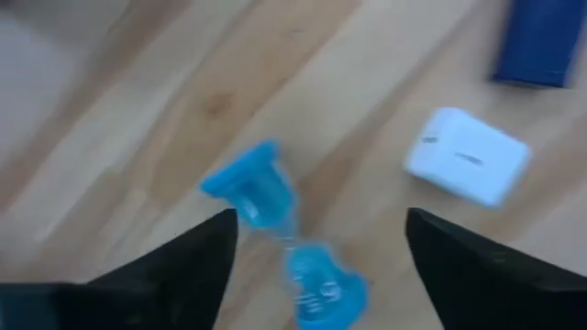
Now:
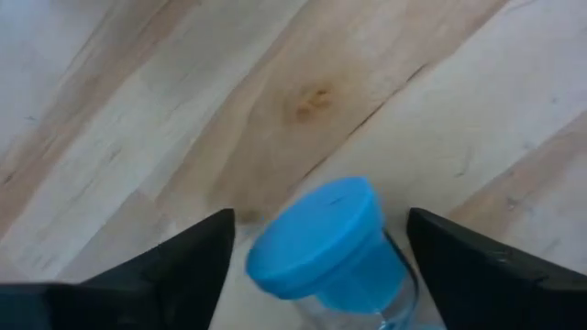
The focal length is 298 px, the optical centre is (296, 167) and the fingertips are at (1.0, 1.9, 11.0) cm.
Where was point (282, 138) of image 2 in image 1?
[203, 126]
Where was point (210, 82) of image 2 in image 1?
[157, 93]
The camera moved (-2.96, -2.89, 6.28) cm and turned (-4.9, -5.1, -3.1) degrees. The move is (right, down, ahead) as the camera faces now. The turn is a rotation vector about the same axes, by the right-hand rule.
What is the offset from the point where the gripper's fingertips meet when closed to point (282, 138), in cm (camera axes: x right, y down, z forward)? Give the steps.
Same point in image 1: (203, 126)
Lens distortion: small
Without the rotation = (203, 126) rotated by (4.9, 5.1, 3.1) degrees = (233, 97)
Parallax in x = 233 - 282 = -49 px
Pixels from centre = 233 - 296 = -63 px
Depth = (focal length * move right - pixels from centre * move ahead) / parallax = (298 * (-2.96) - (-63) * 6.28) / (-49) = (-882.08 - (-395.64)) / (-49) = -486.44 / (-49) = 9.9 cm
Right of the camera = (x - centre x) * depth / focal length = (282 - 296) * 9.9 / 298 = -0.5 cm
Down from the camera = (y - centre y) * depth / focal length = (138 - 167) * 9.9 / 298 = -1.0 cm
Offset = (right, down, depth) - fingertips = (-0.5, -1.0, 9.9) - (1.0, 1.9, 11.0) = (-1.5, -2.9, -1.1) cm
Between the fingers? no
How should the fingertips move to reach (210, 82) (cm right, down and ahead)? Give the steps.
Same point in image 1: (157, 93)
Lens distortion: small, but there's too little parallax to triangulate reliably
Depth by eye: about 9.7 cm
Right of the camera = (x - centre x) * depth / focal length = (210 - 296) * 9.7 / 298 = -2.8 cm
Down from the camera = (y - centre y) * depth / focal length = (82 - 167) * 9.7 / 298 = -2.8 cm
Offset = (right, down, depth) - fingertips = (-2.8, -2.8, 9.7) - (1.0, 1.9, 11.0) = (-3.8, -4.7, -1.3) cm
Between the fingers? no
